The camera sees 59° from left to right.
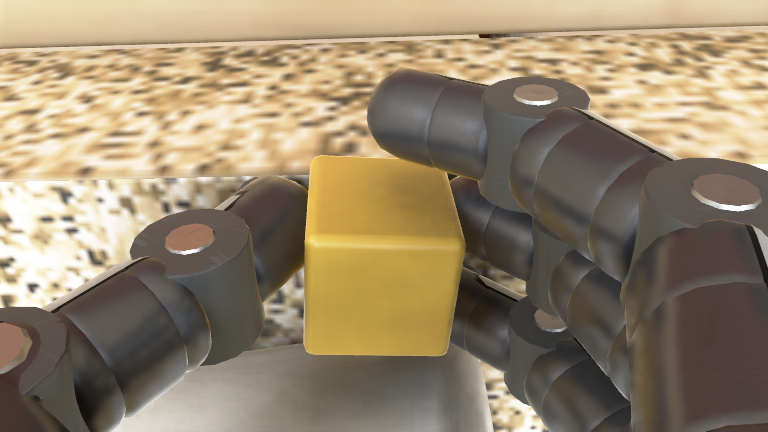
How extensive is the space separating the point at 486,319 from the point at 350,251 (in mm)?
36

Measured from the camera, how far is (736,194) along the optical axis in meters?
0.07

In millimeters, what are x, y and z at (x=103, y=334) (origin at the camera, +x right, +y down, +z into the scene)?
(-39, 17, 95)

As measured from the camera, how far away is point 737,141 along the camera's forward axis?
0.468 feet

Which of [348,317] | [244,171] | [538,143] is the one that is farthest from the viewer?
[244,171]

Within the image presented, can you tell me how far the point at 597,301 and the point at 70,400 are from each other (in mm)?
76

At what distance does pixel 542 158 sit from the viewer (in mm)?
93

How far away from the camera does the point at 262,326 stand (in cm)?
12.0

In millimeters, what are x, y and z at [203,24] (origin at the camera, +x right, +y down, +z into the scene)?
(-54, -58, 203)

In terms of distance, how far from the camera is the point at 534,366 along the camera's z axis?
0.12 m

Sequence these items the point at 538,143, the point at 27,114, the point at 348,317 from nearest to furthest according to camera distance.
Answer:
the point at 538,143 → the point at 348,317 → the point at 27,114

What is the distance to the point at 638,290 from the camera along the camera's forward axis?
0.232 feet

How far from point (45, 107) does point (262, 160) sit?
68 mm

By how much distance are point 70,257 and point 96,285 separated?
5.8cm

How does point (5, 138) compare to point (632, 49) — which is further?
point (632, 49)

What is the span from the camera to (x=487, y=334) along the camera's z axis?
0.13 metres

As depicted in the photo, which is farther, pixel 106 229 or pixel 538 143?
pixel 106 229

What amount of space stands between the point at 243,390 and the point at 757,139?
0.12m

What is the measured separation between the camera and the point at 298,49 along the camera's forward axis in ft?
0.66

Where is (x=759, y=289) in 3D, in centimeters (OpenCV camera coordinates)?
(3.4, 0.7, 6.1)

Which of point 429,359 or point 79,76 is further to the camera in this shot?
point 79,76

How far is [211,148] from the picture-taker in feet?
0.49

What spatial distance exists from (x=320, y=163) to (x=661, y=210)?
71 millimetres
